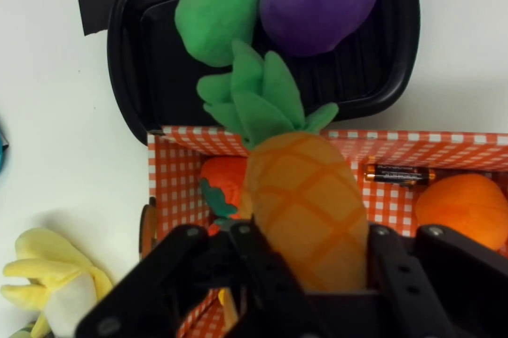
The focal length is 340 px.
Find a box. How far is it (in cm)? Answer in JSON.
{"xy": [182, 146], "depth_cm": 25.7}
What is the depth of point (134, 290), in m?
0.097
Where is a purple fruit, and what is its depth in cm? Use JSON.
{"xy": [307, 25], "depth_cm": 24.1}
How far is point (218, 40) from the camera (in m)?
0.265
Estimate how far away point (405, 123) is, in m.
0.286
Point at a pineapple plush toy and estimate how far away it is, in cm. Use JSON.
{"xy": [301, 198], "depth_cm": 13.0}
